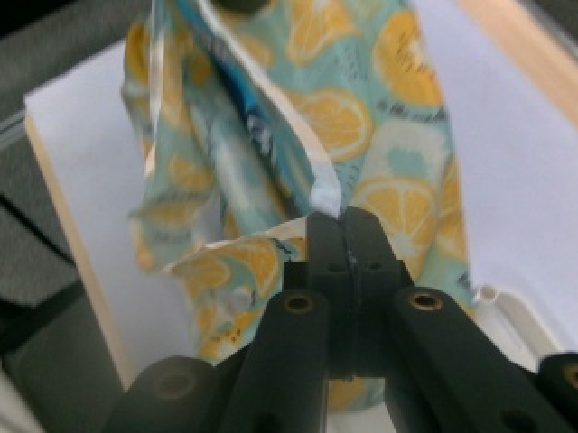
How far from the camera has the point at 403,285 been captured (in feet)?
0.280

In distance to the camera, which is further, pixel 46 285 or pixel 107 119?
pixel 46 285

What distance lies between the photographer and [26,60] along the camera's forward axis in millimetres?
1396

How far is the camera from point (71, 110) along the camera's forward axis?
47.7cm

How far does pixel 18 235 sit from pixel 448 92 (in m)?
1.270

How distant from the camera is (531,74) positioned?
41.6cm

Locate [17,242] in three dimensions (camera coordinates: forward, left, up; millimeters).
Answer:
(1197, 810, -78)

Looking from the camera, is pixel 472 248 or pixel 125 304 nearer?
pixel 472 248

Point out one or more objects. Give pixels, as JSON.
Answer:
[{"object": "bag", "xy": [329, 109]}]

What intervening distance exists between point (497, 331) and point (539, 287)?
0.191ft

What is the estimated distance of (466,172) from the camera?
392 millimetres

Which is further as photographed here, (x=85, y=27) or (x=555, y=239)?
(x=85, y=27)

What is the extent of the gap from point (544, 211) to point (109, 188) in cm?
45.4

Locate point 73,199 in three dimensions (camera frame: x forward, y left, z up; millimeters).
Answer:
(446, 240, 19)

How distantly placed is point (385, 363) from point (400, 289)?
0.016 meters

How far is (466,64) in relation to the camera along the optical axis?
1.402ft

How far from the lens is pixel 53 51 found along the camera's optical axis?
138.8 centimetres

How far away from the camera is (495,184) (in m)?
0.384
